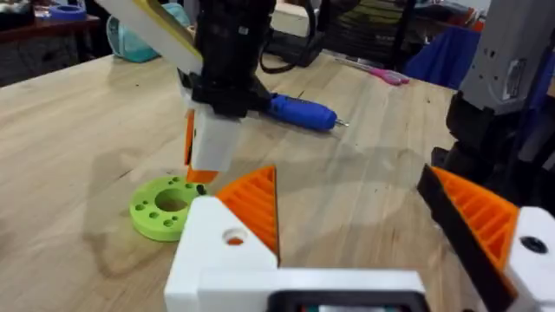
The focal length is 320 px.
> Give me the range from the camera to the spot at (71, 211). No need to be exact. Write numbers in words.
thirty-four centimetres
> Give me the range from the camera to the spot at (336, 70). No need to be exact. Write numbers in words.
eighty-four centimetres
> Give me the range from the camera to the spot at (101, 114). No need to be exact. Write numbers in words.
fifty centimetres
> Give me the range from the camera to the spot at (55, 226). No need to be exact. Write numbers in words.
thirty-two centimetres
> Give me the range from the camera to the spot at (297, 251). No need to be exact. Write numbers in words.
thirty-four centimetres
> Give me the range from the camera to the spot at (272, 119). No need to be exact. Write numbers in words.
fifty-seven centimetres
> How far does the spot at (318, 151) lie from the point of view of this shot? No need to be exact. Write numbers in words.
fifty-one centimetres
